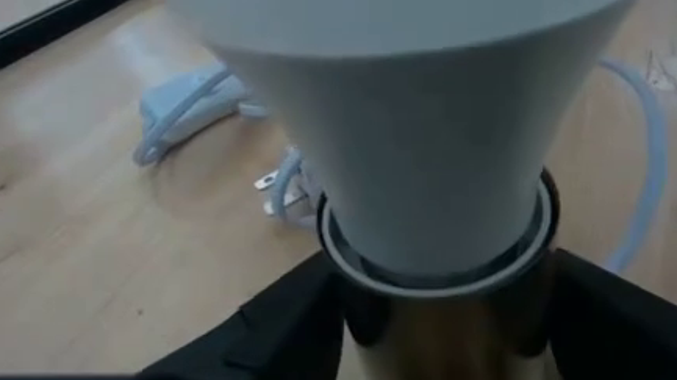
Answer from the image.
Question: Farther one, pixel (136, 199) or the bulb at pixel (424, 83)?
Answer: pixel (136, 199)

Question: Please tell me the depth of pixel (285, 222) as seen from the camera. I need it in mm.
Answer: 208

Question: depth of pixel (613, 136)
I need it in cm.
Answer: 20.4

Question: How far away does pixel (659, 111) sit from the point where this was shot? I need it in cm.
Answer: 20.2

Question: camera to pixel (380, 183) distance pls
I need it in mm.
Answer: 63

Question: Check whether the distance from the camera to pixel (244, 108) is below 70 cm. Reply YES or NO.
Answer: YES

